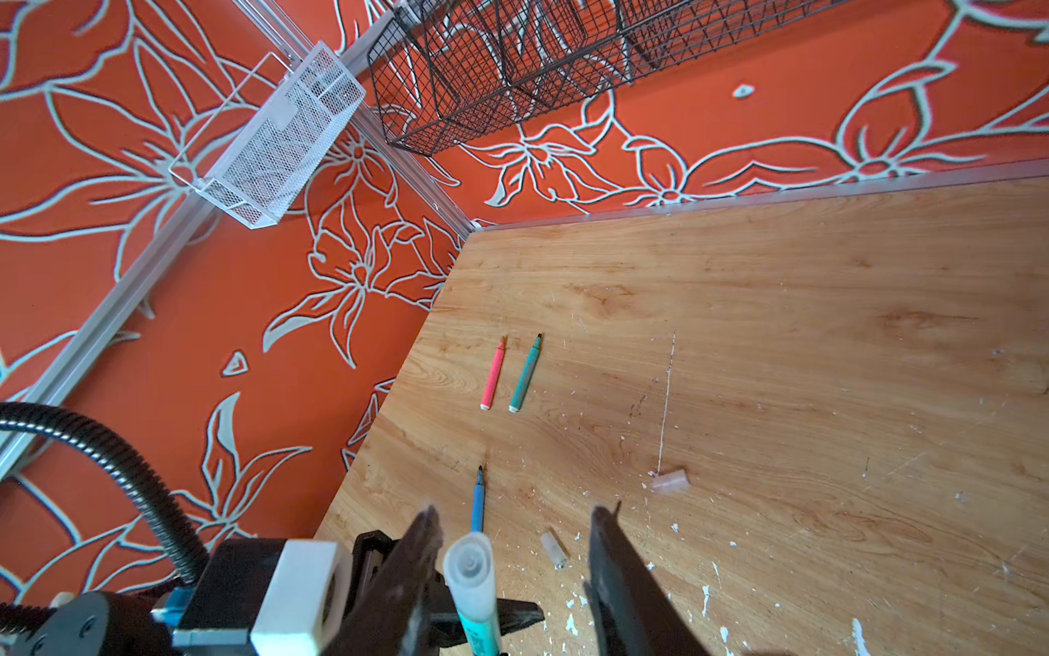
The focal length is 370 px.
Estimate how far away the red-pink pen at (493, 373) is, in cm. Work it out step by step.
Real span ~ 12.3 cm
Edges: (484, 410), (504, 336)
Apparent span = sqrt((504 - 484)**2 + (410 - 336)**2) = 77 px
Depth = focal length * real span / apparent span = 370 * 12.3 / 77 = 59.1 cm
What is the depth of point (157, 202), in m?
0.540
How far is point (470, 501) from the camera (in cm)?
52.4
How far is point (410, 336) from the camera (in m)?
0.862
